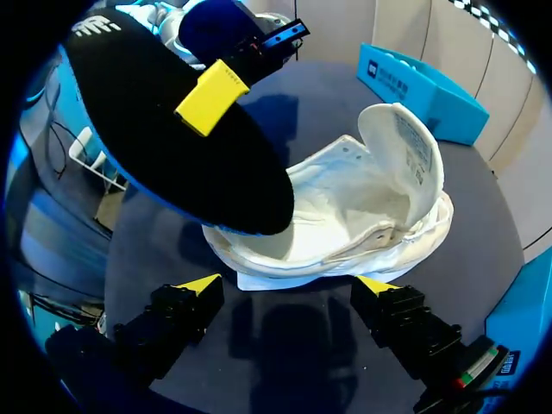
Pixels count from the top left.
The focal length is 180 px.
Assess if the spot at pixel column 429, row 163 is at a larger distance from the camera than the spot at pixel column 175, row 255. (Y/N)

N

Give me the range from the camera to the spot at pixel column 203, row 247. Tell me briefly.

Close to 8.3 inches.

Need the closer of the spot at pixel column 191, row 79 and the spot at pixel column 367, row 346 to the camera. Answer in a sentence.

Pretty sure it's the spot at pixel column 191, row 79.

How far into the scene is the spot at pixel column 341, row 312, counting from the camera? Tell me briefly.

Maybe 6.7 inches.

